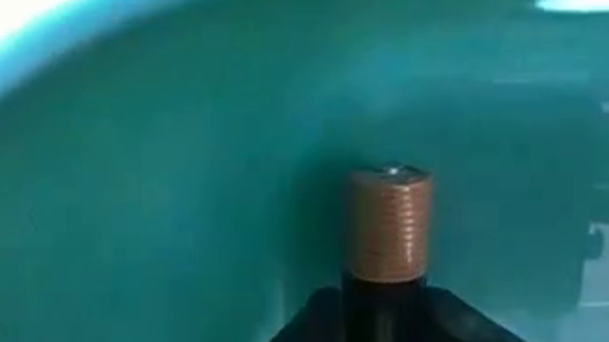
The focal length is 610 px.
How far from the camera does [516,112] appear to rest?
0.333 ft

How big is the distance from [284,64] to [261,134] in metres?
0.013

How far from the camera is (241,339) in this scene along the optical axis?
0.388 ft

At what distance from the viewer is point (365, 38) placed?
101 millimetres

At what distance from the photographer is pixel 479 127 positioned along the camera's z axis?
0.103 metres

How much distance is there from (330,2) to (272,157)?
1.11 inches

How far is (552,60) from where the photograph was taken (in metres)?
0.098

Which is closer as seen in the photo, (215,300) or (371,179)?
(371,179)

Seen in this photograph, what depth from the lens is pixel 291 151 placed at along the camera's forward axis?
10.8 cm

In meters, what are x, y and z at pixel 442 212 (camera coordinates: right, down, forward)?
(0.025, 0.008, 0.107)

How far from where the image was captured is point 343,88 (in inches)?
4.07

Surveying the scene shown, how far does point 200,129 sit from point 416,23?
0.041 metres

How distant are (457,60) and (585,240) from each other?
4.0 cm

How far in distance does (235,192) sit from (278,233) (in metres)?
0.012

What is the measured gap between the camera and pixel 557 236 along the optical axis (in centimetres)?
10.6

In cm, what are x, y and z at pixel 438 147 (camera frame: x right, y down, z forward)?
(2.4, -0.4, 10.5)

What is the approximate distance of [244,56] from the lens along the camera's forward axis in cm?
10.4

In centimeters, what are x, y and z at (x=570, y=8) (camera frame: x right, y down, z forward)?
(4.2, -2.6, 9.4)

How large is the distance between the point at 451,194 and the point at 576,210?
0.022 metres
